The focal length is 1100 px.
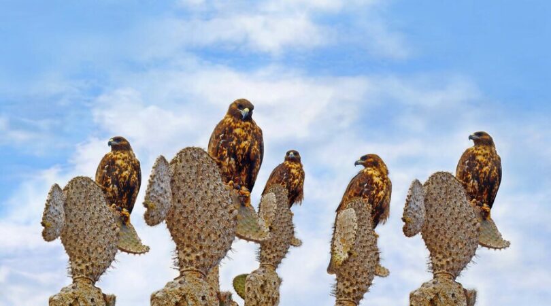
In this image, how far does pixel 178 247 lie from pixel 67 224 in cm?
153

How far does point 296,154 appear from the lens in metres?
18.5

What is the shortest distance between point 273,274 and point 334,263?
5.23 feet

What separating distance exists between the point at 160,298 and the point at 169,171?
1464mm

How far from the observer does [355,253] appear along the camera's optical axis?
50.3 ft

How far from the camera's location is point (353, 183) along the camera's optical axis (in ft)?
54.7

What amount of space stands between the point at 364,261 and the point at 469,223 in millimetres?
1579

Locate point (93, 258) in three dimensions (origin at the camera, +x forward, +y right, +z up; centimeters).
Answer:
(1297, -215, -125)

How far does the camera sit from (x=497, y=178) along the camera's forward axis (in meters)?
16.9

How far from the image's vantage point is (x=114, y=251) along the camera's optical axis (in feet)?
43.2

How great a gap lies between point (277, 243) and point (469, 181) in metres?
3.09

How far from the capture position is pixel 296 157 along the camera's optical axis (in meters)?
18.5

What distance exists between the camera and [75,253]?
42.7 feet

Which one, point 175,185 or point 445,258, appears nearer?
point 175,185

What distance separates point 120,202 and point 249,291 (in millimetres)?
2357

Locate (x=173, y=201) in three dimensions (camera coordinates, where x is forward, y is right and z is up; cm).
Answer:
(1240, -116, -55)

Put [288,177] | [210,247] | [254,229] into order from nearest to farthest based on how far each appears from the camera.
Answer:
[210,247] → [254,229] → [288,177]

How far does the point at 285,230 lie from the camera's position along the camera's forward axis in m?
17.3

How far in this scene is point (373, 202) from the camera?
16.4 m

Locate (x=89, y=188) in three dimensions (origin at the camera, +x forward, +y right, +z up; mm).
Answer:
(13273, -2249, -424)

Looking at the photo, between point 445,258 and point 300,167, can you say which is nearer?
point 445,258

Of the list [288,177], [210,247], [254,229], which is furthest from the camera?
[288,177]

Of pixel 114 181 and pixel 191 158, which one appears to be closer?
pixel 191 158
